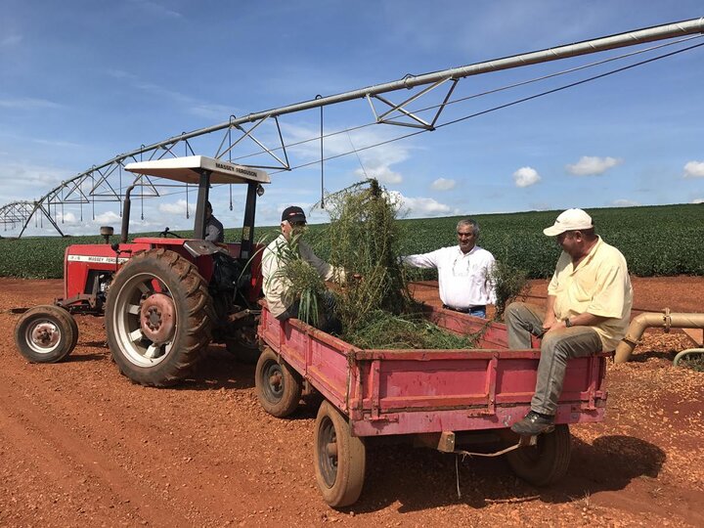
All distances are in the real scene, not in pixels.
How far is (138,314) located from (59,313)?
3.60 feet

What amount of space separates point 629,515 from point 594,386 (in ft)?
2.56

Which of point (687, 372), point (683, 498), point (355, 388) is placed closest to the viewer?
point (355, 388)

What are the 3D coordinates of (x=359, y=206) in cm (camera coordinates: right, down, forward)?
(6, -45, 411)

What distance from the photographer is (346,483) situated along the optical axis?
2.98 meters

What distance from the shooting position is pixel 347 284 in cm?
414

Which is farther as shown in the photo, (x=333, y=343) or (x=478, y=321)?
(x=478, y=321)

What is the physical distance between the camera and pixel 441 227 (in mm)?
32250

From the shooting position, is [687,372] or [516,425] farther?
[687,372]

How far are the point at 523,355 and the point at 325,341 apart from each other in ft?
3.87

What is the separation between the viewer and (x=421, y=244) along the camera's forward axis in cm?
1853

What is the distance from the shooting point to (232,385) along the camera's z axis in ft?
18.2

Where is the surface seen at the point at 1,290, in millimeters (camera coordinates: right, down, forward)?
(-10049, 771, 15141)

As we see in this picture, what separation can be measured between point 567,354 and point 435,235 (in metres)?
19.3

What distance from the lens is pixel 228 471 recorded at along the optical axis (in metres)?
3.58

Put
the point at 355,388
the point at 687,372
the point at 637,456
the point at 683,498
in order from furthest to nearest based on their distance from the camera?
1. the point at 687,372
2. the point at 637,456
3. the point at 683,498
4. the point at 355,388

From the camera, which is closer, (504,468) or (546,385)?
(546,385)

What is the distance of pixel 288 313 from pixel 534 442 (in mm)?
1975

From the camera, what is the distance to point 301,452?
3939mm

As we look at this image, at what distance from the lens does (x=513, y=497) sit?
3.38m

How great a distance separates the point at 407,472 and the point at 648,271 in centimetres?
1469

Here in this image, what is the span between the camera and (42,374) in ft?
18.4

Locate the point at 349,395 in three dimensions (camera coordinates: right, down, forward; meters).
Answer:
(-0.01, 0.70, 2.79)
